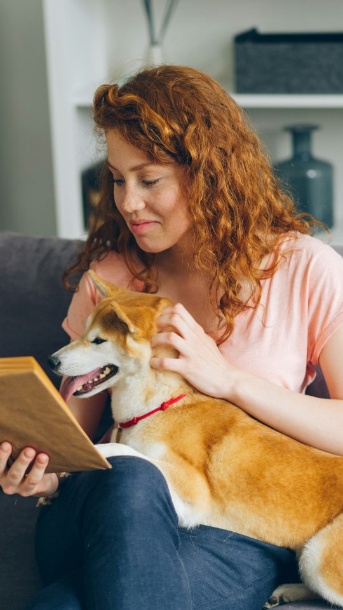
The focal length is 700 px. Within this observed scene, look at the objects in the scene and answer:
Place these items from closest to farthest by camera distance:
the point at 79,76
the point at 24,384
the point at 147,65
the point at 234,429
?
1. the point at 24,384
2. the point at 234,429
3. the point at 147,65
4. the point at 79,76

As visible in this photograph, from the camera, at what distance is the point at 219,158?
4.52 feet

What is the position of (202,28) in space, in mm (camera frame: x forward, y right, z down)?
(2787, 123, -1101)

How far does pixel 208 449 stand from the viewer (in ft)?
4.11

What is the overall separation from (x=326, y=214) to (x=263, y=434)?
1.58 m

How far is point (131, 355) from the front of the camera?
129cm

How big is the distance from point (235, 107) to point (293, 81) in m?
1.17

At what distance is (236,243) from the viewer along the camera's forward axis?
1.40m

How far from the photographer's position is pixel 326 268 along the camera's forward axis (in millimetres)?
1342

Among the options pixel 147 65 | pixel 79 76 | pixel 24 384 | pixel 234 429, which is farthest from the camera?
pixel 79 76

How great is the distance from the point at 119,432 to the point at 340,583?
0.49 meters

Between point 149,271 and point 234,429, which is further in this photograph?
point 149,271

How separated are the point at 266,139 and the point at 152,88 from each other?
159 cm

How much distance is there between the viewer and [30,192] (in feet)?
9.75

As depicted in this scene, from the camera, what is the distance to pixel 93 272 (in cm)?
143

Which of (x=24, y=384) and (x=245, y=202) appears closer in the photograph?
(x=24, y=384)

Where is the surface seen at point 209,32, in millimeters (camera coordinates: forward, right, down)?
(2781, 150, -1086)

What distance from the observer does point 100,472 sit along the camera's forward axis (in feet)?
3.80

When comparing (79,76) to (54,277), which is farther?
(79,76)

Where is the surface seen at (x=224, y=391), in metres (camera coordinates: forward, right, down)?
(1.26, 0.10, 0.16)

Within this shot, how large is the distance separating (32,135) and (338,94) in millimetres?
1227

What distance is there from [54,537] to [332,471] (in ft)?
1.64

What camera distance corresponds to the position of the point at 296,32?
2604 mm
